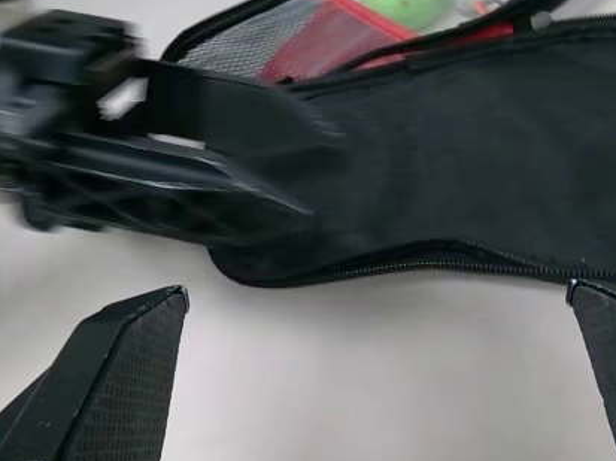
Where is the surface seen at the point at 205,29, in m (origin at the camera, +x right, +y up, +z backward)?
(-0.066, 0.129, -0.380)

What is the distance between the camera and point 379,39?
0.340 metres

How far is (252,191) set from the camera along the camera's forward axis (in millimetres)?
157

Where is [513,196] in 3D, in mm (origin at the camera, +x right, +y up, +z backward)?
(82, 14, -233)

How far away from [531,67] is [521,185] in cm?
8.6

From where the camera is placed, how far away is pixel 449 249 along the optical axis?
22.3 cm

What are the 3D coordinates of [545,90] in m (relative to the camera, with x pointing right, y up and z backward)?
(0.112, 0.066, -0.276)

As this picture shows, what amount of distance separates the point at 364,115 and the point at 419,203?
0.072 meters

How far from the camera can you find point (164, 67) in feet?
0.697

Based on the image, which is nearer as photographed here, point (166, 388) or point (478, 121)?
point (166, 388)

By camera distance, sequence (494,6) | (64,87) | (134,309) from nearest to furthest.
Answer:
(134,309) → (64,87) → (494,6)

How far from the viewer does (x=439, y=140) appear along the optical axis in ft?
0.882

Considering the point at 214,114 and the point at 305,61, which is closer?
the point at 214,114

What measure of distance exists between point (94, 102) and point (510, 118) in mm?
180

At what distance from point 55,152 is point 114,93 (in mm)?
35

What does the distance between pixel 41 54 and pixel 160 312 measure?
0.384ft

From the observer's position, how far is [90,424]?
0.213 feet

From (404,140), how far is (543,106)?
0.065m

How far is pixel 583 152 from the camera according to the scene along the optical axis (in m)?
0.244

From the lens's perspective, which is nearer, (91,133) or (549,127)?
(91,133)

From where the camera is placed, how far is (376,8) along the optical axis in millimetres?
364

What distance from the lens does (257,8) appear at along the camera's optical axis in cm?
38.4

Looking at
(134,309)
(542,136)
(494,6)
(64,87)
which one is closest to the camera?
(134,309)
